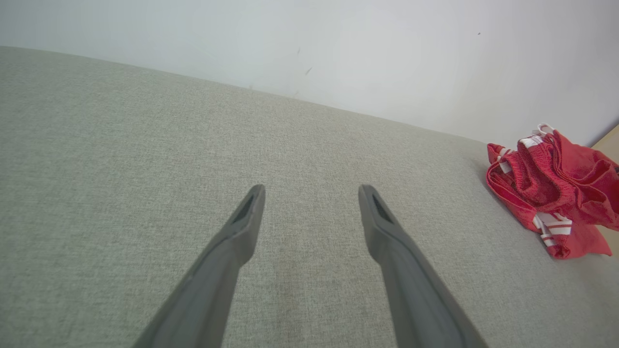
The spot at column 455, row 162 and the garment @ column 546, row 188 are 4.7 inches apart.
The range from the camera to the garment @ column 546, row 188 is 11.3 inches.
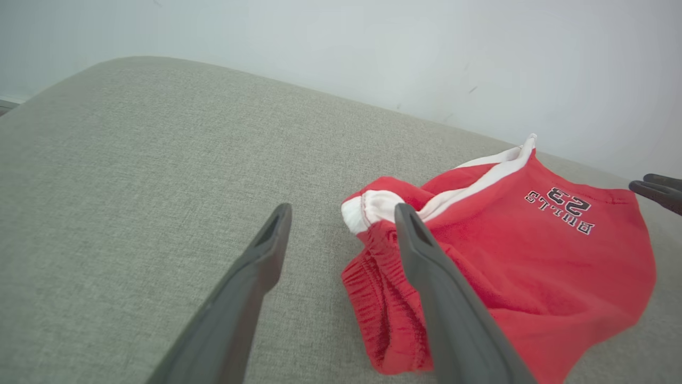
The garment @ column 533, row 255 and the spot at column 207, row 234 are 8.6 inches apart.
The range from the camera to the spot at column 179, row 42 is 16.7 inches.
